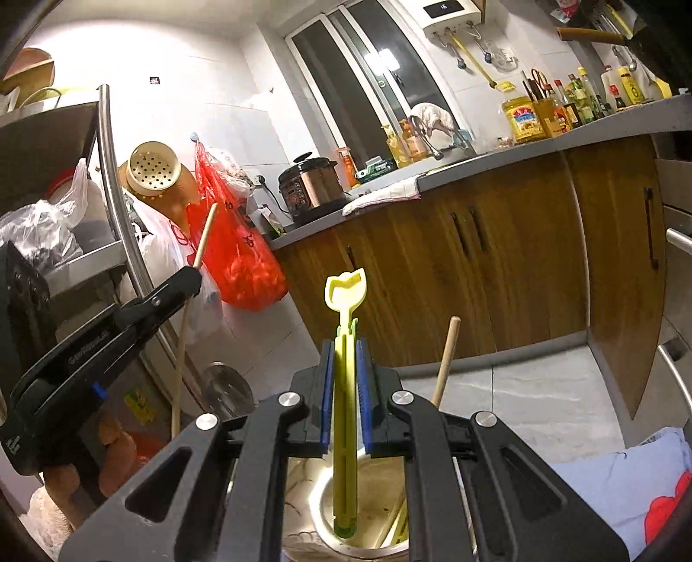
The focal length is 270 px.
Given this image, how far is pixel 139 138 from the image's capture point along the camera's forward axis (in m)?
0.651

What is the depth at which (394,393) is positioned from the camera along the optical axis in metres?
0.081

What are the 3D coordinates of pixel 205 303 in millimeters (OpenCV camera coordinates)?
(-387, 54, 680)

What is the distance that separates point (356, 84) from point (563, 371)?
184.6 centimetres

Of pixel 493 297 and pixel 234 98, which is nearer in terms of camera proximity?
pixel 493 297

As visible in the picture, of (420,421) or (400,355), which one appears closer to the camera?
(420,421)

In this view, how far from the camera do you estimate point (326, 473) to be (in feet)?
0.446

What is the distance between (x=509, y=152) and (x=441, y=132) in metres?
0.494

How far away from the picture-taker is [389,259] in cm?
93.1

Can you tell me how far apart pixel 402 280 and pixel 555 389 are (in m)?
0.716

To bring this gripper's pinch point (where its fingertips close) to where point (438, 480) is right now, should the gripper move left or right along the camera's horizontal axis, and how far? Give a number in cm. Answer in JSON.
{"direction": "right", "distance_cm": 2.1}

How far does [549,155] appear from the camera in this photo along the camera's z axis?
1.830ft

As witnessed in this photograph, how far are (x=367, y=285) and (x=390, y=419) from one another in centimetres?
94.2

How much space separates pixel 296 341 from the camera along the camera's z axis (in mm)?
1163

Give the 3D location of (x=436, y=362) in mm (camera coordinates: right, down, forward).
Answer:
(389, 327, 1022)

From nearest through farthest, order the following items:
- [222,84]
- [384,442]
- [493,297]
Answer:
1. [384,442]
2. [493,297]
3. [222,84]

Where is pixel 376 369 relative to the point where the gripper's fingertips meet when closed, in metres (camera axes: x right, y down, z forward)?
(0.012, -0.003, -0.030)

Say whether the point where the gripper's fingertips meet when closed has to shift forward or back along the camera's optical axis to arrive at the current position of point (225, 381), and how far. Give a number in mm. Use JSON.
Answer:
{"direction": "forward", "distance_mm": 43}

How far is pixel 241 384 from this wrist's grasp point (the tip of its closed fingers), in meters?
0.097

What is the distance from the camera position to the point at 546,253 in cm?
67.7

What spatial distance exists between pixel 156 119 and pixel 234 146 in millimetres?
432

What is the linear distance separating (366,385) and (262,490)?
0.052 m

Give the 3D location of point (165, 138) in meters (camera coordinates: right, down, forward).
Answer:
(-0.692, -0.570, 0.752)

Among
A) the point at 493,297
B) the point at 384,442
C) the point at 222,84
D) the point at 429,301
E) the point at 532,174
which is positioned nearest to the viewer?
the point at 384,442

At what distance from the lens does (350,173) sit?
1480mm

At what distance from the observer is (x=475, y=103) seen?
0.983 metres

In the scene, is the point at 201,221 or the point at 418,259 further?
the point at 418,259
